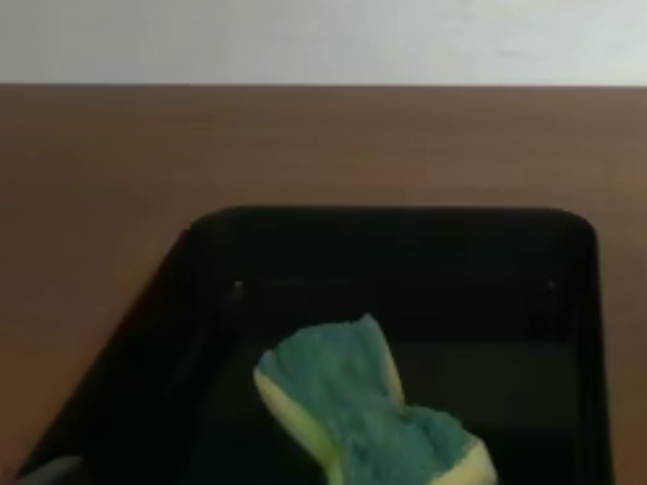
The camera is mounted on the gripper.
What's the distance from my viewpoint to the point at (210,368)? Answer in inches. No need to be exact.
15
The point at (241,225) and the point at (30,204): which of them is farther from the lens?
point at (30,204)
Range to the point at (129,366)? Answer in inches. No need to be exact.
14
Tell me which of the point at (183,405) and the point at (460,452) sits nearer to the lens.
point at (460,452)
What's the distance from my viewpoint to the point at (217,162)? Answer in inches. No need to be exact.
22
